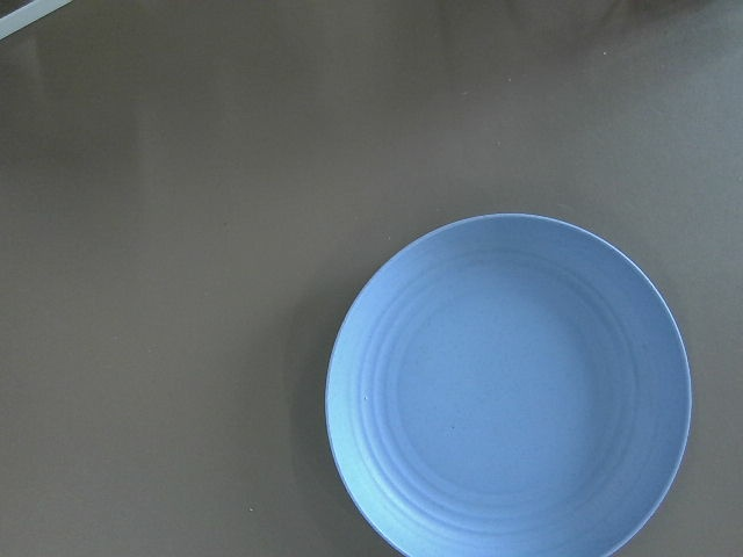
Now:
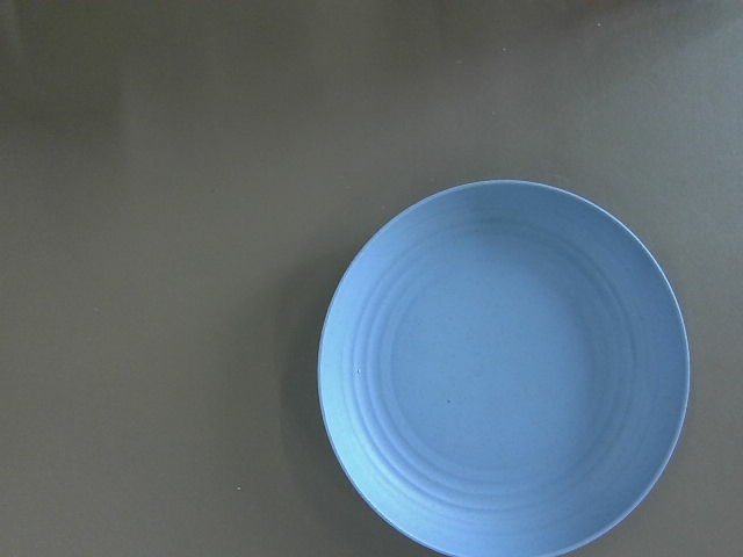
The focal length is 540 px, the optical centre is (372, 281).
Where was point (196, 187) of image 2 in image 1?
[209, 220]
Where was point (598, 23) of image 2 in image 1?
[604, 52]
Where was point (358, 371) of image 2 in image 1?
[365, 399]
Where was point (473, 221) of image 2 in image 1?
[477, 251]
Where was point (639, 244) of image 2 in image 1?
[642, 274]
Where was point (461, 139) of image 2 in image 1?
[466, 170]
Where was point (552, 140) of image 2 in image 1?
[556, 170]
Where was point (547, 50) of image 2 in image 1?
[552, 80]
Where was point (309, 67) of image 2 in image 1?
[317, 101]
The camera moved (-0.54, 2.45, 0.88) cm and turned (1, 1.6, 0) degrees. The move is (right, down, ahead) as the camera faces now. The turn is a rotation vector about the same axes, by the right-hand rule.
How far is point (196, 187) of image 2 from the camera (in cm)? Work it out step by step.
Same point in image 1: (209, 220)
Lens distortion: small
Corrected for the turn = (209, 220) rotated by (-1, -1.6, 0) degrees = (193, 229)
Shift in y = 229 − 187 = 42 px
Pixels from centre = 229 − 281 = -52 px
Depth = (focal length × move down − pixels from centre × move ahead) / shift = (540 × 2.45 − (-52) × 0.88) / 42 = (1323 − (-45.76)) / 42 = 1368.76 / 42 = 32.6 cm
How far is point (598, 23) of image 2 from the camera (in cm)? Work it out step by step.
Same point in image 1: (604, 52)
Lens distortion: small
Corrected for the turn = (604, 52) rotated by (-1, -1.6, 0) degrees = (585, 66)
Shift in y = 66 − 23 = 43 px
Pixels from centre = 66 − 281 = -215 px
Depth = (focal length × move down − pixels from centre × move ahead) / shift = (540 × 2.45 − (-215) × 0.88) / 43 = (1323 − (-189.2)) / 43 = 1512.2 / 43 = 35.2 cm
